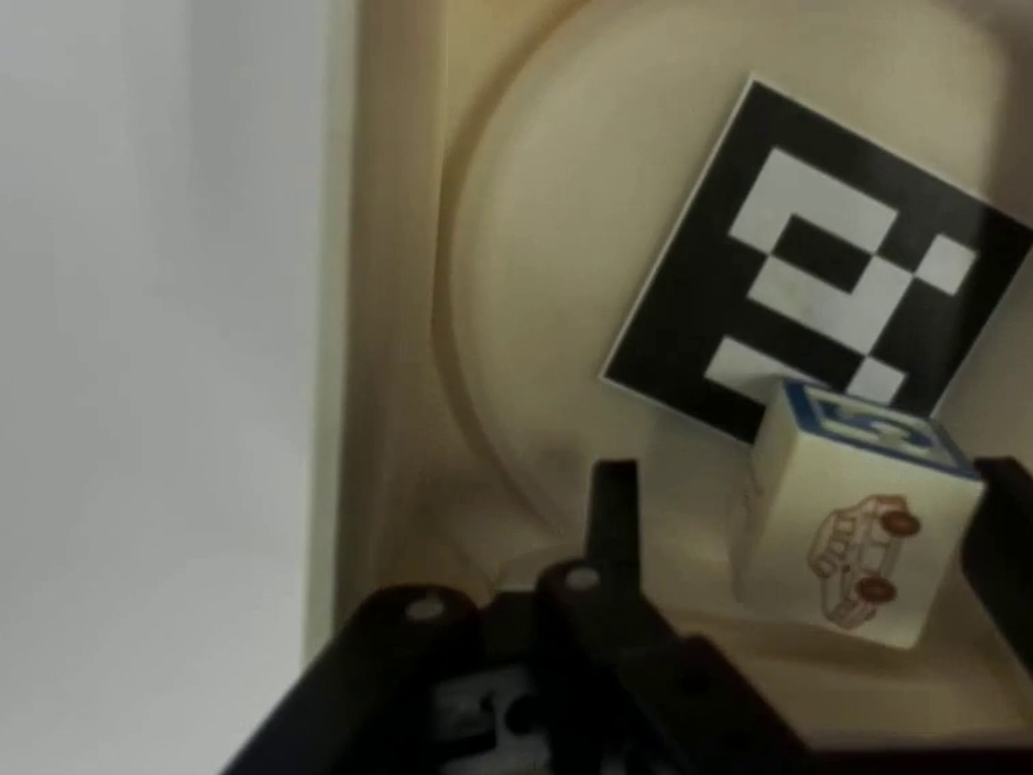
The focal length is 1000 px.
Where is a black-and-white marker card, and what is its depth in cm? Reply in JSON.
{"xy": [815, 271], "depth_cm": 15.9}
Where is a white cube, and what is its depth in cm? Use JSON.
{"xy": [862, 537], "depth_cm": 14.0}
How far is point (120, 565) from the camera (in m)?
0.183
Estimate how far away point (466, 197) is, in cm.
15.7
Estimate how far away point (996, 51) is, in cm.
15.2
